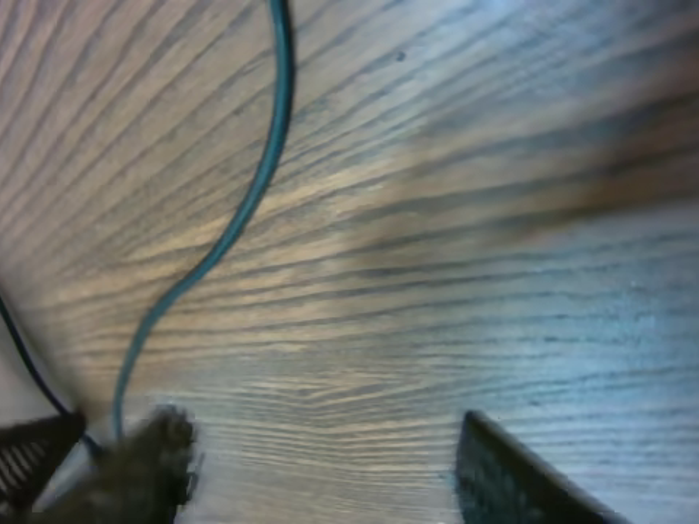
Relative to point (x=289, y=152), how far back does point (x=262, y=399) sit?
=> Approximately 6.6 centimetres.
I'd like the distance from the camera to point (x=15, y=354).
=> Approximately 30.7 centimetres.
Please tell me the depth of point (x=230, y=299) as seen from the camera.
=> Approximately 17.4 centimetres.
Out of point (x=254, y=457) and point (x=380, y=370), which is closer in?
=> Point (x=380, y=370).
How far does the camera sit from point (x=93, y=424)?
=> Approximately 30.2 centimetres.
